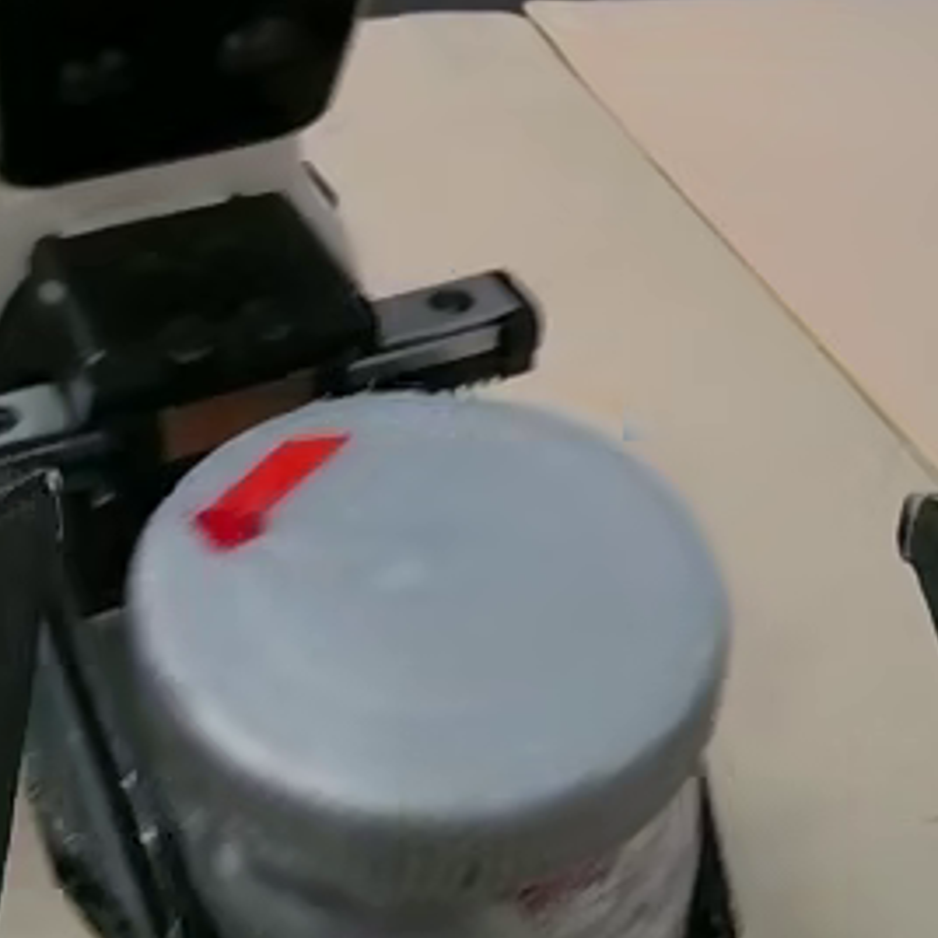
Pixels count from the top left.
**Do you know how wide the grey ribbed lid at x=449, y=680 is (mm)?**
about 46 millimetres

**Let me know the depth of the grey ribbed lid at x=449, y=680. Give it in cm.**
about 10.4 centimetres

